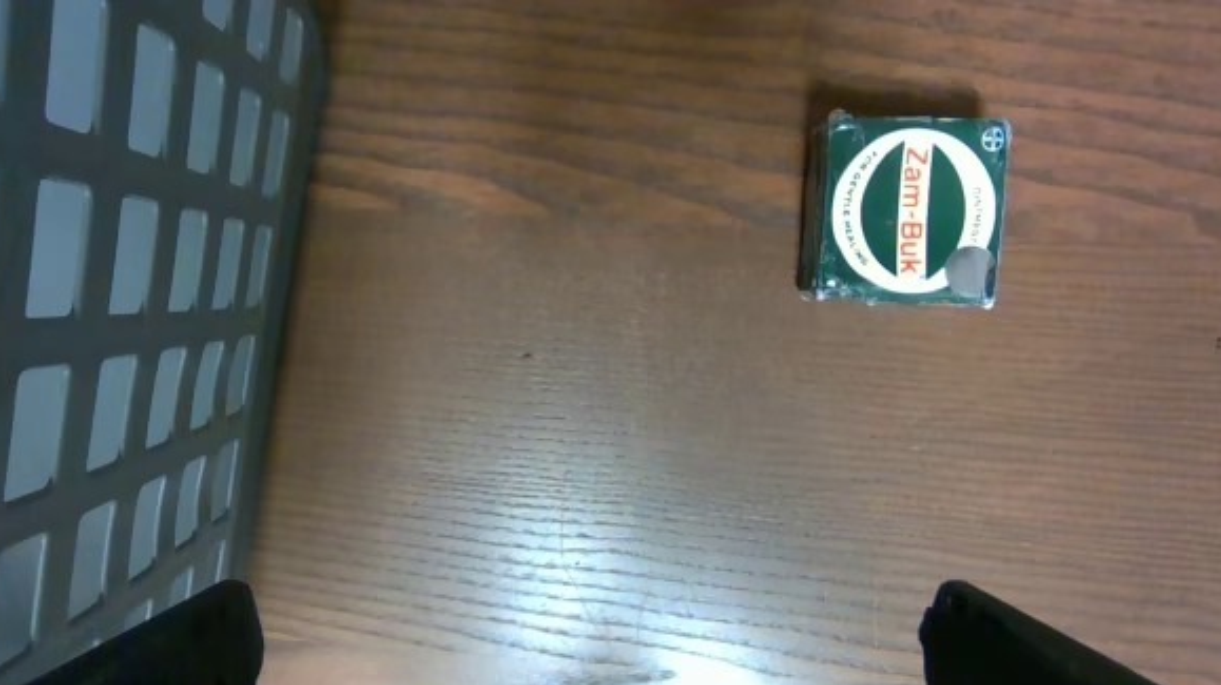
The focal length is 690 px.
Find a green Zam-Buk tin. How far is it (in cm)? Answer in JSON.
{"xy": [905, 188], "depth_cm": 23.2}
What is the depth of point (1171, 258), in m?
0.25
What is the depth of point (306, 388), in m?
0.28
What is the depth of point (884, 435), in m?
0.27
